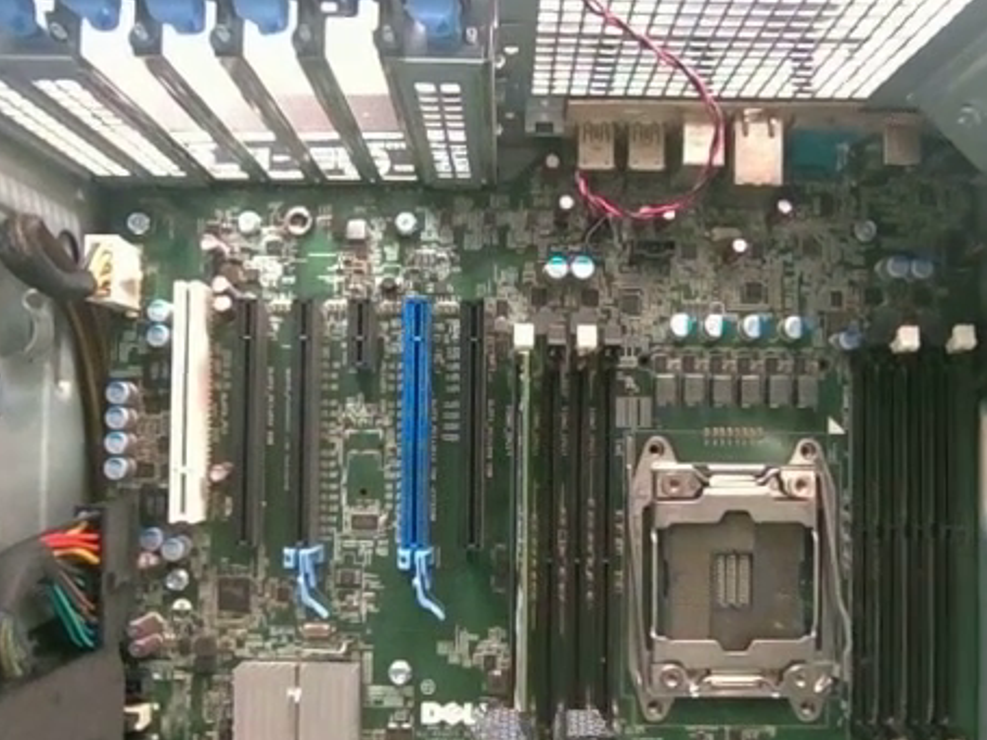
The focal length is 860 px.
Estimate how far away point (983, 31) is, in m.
0.228
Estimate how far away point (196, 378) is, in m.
0.308
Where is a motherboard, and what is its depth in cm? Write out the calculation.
Position in the image: (504, 445)
Endpoints: (142, 509), (968, 502)
Span in the image = √((968 - 142)² + (509 - 502)²) = 826 px
Physical span ≈ 30.5 cm
Depth = focal length × physical span / span in the image = 860 × 30.5 / 826 = 31.8 cm
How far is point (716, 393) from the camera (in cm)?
31.0
